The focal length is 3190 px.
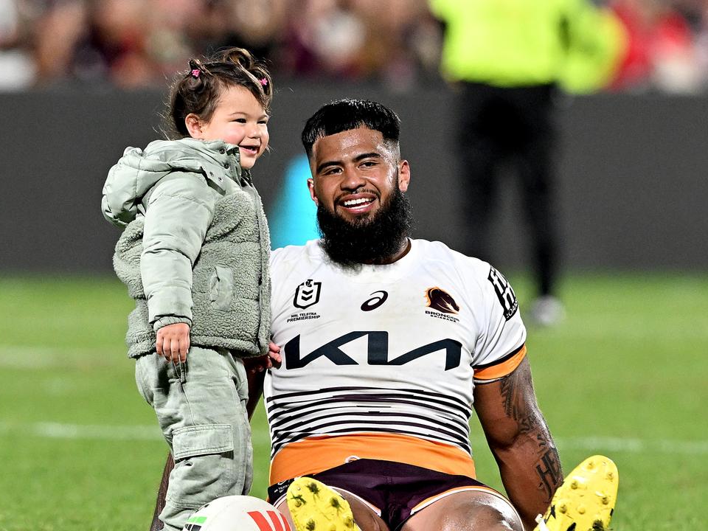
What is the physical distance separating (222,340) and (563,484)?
3.40 ft

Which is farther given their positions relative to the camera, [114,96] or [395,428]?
[114,96]

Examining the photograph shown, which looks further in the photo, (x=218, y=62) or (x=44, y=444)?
(x=44, y=444)

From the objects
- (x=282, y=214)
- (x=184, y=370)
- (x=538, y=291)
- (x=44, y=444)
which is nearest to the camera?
(x=184, y=370)

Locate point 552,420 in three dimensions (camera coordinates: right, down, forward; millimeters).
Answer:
(1021, 796, 16459)

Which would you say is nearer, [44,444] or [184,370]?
[184,370]

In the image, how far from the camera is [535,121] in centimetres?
2385

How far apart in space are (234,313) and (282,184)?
2119 cm

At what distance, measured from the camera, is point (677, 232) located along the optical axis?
3271 cm

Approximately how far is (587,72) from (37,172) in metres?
6.07

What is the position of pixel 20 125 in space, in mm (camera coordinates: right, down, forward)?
(-3179, -1338, 30389)

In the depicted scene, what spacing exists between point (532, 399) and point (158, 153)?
4.94ft

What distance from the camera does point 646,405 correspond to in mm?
17556

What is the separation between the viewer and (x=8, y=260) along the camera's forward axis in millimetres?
30701

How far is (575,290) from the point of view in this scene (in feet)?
98.4

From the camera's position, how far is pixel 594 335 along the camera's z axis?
23.7m

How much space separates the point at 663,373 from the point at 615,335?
11.9 feet

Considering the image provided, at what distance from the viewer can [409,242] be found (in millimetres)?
9775

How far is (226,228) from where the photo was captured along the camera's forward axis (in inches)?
358

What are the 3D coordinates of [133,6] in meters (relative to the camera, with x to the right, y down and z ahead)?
(-2.08, -2.44, 30.02)

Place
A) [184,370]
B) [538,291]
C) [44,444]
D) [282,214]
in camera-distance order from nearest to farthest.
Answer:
1. [184,370]
2. [44,444]
3. [538,291]
4. [282,214]

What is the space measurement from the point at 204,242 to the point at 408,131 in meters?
22.1

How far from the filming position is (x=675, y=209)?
32425 mm
